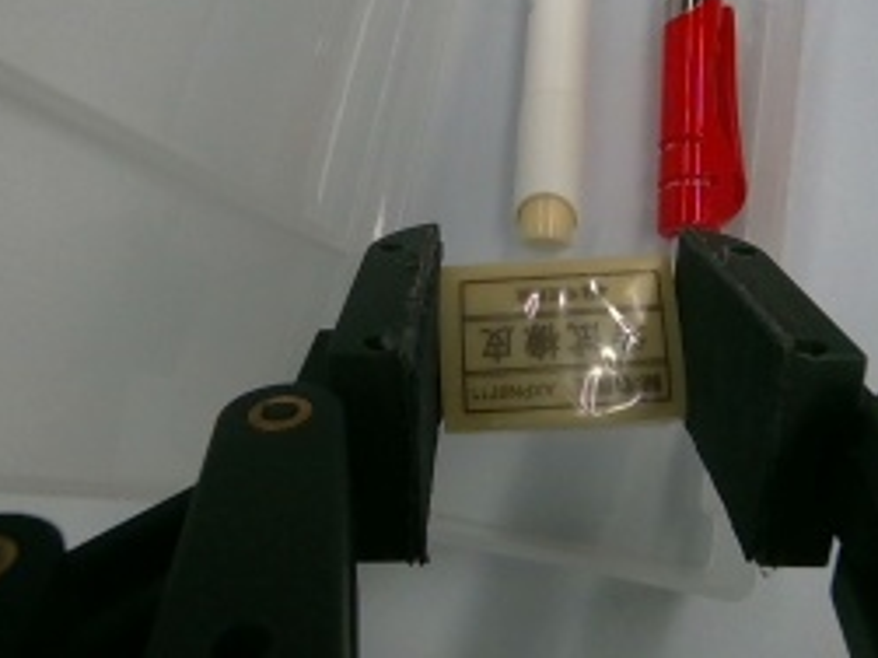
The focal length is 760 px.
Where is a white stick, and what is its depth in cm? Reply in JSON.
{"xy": [557, 12], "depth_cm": 14.9}
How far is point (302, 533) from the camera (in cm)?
5.5
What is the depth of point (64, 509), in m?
0.143
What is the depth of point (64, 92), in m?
0.168
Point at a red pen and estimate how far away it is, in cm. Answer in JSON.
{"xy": [697, 64], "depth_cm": 14.5}
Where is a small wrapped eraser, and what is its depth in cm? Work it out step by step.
Location: (557, 351)
Endpoints: (555, 265), (565, 426)
Apparent size = sqrt((565 - 555)**2 + (426 - 265)**2) = 161 px
Physical size ~ 2.0 cm
Depth = focal length * physical size / apparent size = 760 * 2.0 / 161 = 9.4 cm
